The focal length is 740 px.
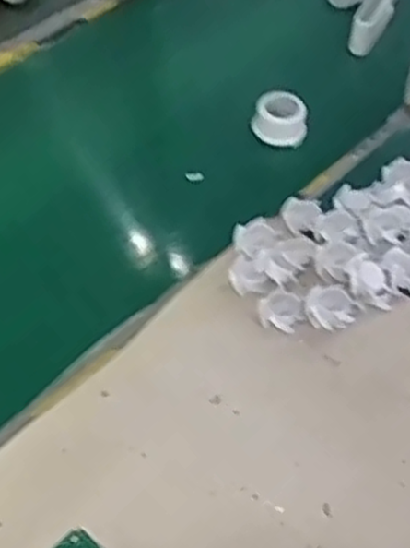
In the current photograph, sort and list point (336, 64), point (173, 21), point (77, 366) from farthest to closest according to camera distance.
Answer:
point (173, 21)
point (336, 64)
point (77, 366)

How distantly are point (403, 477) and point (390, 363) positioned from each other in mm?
100

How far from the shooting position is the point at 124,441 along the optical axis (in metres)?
0.53

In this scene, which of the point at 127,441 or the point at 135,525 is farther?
the point at 127,441

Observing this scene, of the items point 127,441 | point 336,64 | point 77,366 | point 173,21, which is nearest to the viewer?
point 127,441

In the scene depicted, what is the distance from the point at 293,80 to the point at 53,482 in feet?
1.97

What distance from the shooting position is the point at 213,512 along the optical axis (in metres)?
0.49

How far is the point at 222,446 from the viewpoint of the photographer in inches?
20.91

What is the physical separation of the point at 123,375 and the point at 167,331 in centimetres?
5.6

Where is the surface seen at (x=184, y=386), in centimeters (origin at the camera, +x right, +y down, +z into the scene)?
(-1.6, 8.8, 57.0)

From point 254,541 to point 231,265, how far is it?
0.816 feet

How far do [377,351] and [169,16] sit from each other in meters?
0.67

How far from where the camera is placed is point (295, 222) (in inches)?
26.81

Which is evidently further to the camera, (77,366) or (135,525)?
(77,366)

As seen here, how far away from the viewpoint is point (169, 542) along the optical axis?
47.3 centimetres

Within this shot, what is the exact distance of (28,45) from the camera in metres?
0.94

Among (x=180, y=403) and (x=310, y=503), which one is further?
(x=180, y=403)

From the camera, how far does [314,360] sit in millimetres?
583

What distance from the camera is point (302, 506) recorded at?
0.49 metres

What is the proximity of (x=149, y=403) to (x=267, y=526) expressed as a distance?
0.439ft

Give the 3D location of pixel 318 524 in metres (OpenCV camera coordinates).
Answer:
(0.078, 0.170, 0.482)

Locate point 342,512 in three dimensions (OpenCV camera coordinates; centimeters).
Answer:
(9.5, 16.3, 48.7)

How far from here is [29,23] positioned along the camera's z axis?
3.183ft
